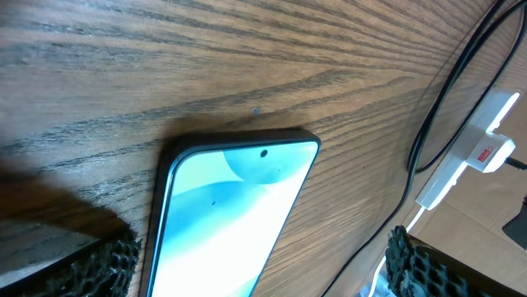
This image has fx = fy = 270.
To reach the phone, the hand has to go left.
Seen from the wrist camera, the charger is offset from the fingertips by 30 cm to the right.
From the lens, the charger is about 36 cm away.
